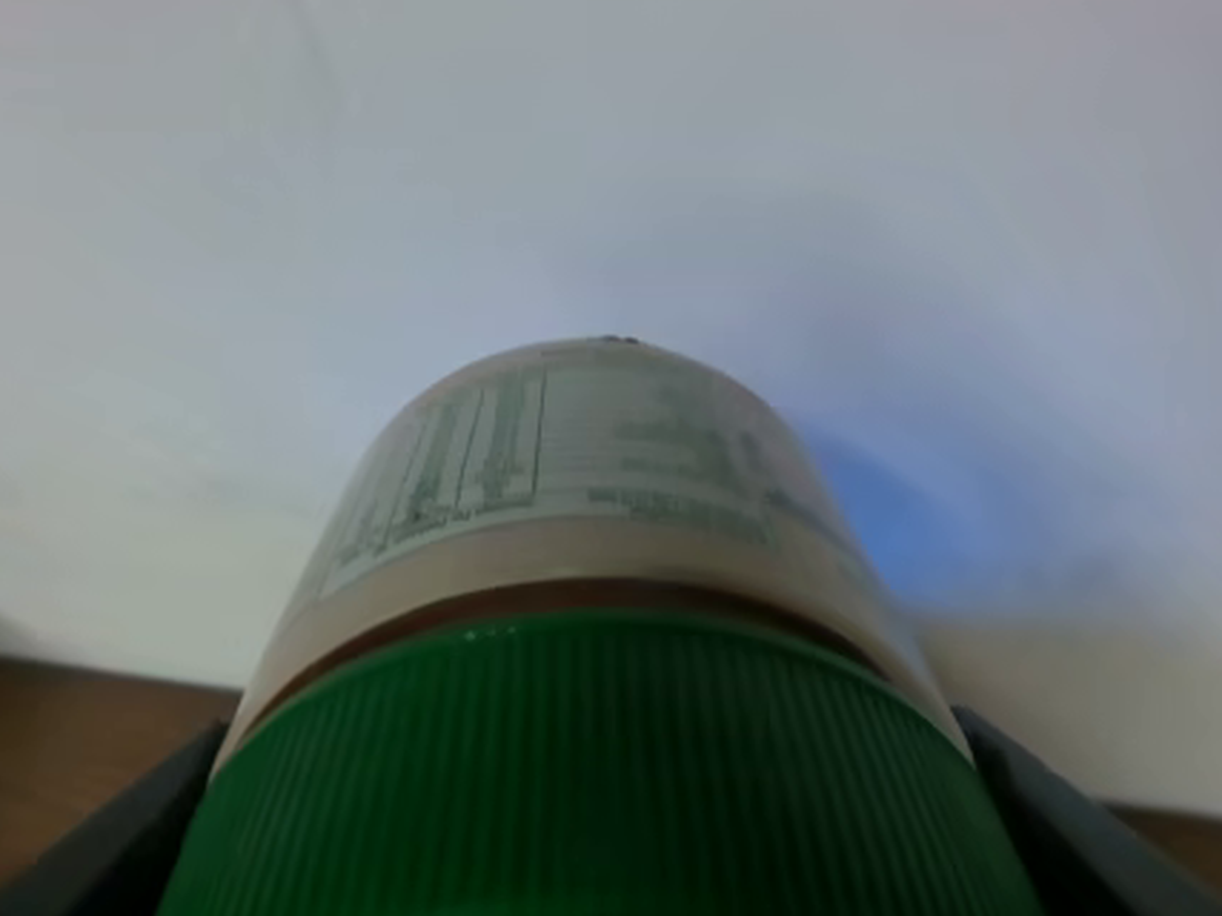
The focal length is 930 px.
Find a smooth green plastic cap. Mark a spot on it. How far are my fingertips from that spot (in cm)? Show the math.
Where the fingertips would meet: pixel (576, 801), depth ~ 9.5 cm
Smooth green plastic cap: pixel (576, 791), depth ~ 5.1 cm
Forward = object depth - fingertip depth = 5.1 - 9.5 = -4.4 cm
Right of the fingertips ~ 0.0 cm
Down from the fingertips ~ -1.6 cm
Straight-line distance = sqrt(forward**2 + right**2 + down**2) = sqrt((-4.4)**2 + 0.0**2 + (-1.6)**2) = 4.7 cm
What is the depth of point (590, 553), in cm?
6.8
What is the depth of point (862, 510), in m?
0.253
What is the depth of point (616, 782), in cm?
5.2
